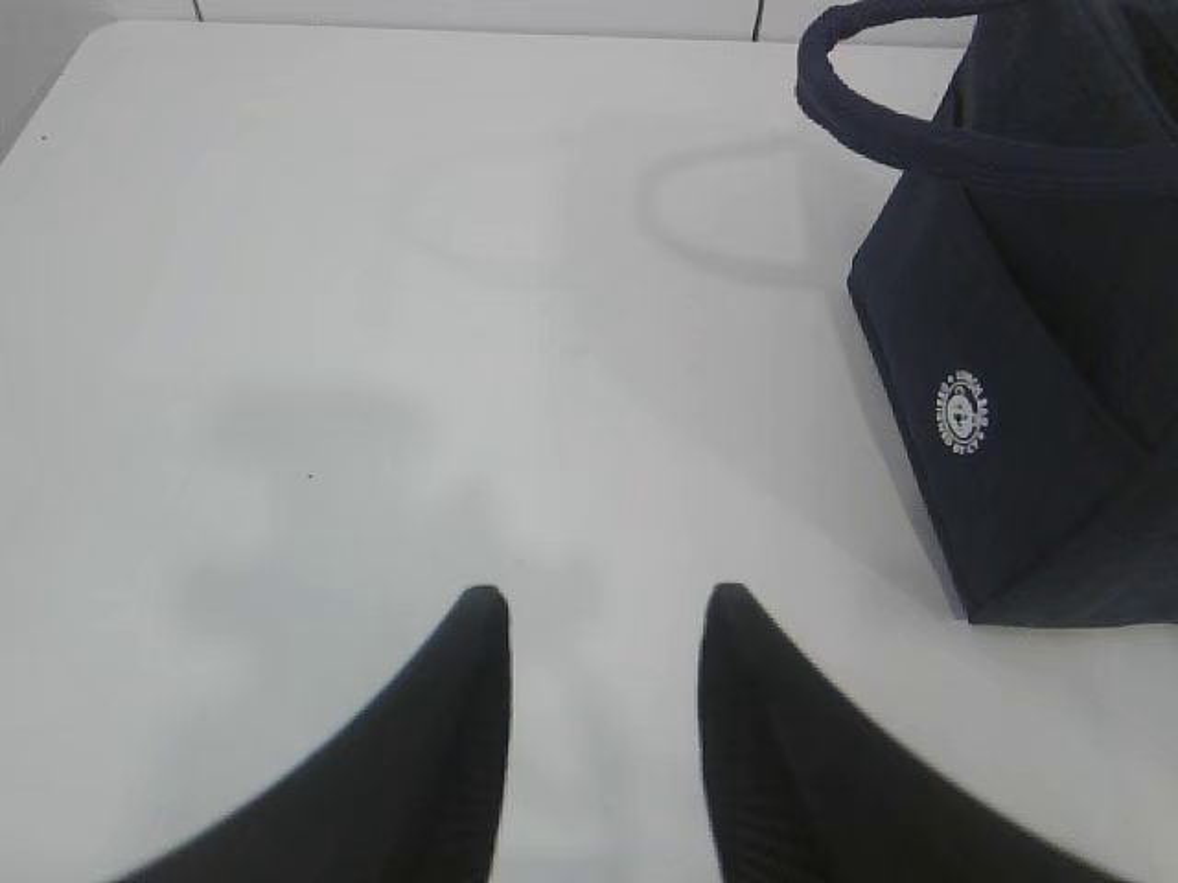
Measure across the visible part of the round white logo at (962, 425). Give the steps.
True size ~ 2.6 cm
Edges: (962, 370), (962, 455)
Size in pixels = 455 - 370 = 85 px
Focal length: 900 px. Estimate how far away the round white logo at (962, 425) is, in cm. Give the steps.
Distance from the camera = focal length * true size / size in pixels = 900 * 2.6 / 85 = 27.5 cm
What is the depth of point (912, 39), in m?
0.520
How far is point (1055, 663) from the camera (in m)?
0.281
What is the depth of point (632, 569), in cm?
29.8
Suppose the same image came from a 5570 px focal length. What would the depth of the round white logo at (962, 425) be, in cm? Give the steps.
Distance from the camera = focal length * true size / size in pixels = 5570 * 2.6 / 85 = 170.4 cm
